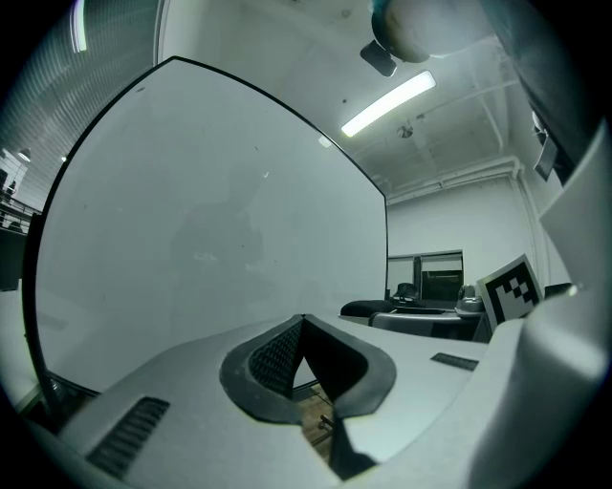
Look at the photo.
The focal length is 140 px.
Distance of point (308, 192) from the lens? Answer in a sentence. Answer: Point (308, 192) sits about 14.8 in away.
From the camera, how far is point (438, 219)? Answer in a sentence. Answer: That's 72.0 in.
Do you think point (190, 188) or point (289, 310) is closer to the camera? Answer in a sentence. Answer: Pretty sure it's point (190, 188).
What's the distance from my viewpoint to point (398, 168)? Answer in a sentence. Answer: I'd estimate 80.0 in.
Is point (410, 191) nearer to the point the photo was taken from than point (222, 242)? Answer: No.
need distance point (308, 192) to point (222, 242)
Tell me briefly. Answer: Best guess: 9.9 in.
